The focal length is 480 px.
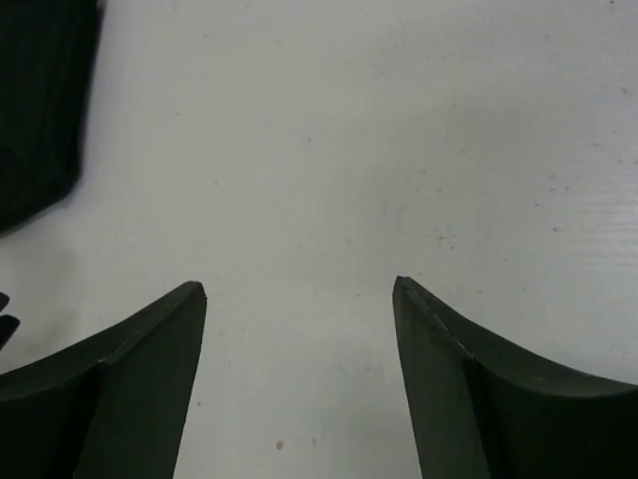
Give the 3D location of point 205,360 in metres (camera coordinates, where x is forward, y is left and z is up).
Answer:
(0.309, 0.074, -0.078)

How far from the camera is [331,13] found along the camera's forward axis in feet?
0.94

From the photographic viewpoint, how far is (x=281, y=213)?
288mm

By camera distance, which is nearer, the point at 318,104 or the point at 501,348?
the point at 501,348

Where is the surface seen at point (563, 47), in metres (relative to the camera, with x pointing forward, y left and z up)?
(0.206, -0.108, 0.084)

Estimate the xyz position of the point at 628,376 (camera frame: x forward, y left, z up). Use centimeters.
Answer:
(17.8, -11.6, -5.1)

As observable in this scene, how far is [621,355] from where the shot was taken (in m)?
0.18

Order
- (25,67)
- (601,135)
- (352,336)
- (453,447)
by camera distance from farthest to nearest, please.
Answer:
(25,67)
(352,336)
(601,135)
(453,447)

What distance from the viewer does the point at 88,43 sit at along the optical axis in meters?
0.45

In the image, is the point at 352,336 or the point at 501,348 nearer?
the point at 501,348

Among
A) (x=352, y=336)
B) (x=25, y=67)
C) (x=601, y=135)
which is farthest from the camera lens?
(x=25, y=67)

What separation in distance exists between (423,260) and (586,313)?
2.87 inches

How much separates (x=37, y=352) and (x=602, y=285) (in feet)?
1.51

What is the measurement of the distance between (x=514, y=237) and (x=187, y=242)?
0.22m

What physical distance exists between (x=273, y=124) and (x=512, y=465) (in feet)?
0.87

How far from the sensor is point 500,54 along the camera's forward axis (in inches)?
8.76

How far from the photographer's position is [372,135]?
0.846 ft

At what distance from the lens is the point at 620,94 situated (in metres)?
0.19

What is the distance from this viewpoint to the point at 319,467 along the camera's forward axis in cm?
25.0

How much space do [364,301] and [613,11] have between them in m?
0.17

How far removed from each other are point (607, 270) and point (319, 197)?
14.6 cm

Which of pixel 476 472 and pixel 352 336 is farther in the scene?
pixel 352 336

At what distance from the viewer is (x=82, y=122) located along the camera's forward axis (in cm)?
45.2
